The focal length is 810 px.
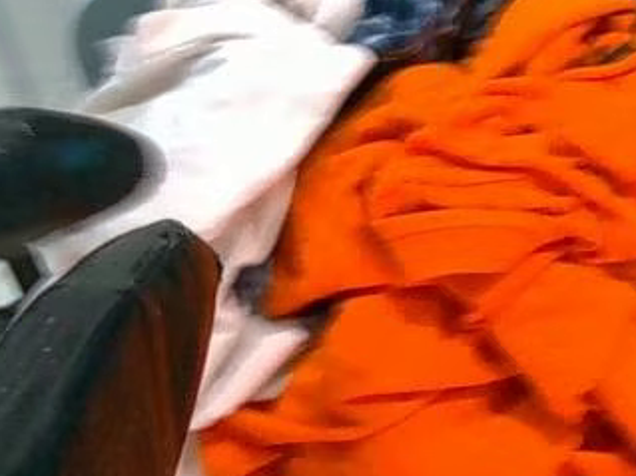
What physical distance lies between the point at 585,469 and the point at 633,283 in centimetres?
6.6

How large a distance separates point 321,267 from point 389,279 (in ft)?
0.076

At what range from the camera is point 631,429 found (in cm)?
24.0

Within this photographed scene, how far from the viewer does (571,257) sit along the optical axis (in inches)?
10.00

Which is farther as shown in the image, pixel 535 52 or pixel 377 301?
pixel 535 52

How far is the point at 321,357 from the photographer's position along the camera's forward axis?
24.9cm

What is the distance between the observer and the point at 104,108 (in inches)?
12.96

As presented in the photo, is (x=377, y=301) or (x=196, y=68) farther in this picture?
(x=196, y=68)

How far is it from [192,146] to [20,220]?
82 mm

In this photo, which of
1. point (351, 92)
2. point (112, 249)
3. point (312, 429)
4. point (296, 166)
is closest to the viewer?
point (112, 249)

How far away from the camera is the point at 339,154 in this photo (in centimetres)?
28.4

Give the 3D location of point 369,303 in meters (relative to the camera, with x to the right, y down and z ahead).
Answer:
(0.017, 0.020, 0.252)

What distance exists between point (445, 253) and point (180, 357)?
16.1 centimetres

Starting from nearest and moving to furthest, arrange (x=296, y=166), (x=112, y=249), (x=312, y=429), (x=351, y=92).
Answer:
(x=112, y=249)
(x=312, y=429)
(x=296, y=166)
(x=351, y=92)

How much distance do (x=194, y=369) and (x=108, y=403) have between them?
30 mm

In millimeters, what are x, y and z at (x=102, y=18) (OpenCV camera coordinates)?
(-115, -119, 449)

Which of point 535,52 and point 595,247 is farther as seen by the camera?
point 535,52

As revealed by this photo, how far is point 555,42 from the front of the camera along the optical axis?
0.989 ft

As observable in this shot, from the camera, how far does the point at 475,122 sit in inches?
10.57

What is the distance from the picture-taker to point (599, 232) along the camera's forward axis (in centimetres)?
25.4

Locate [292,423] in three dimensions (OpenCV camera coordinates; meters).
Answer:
(-0.007, 0.055, 0.241)

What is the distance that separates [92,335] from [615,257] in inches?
8.61

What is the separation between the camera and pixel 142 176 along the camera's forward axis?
0.237m
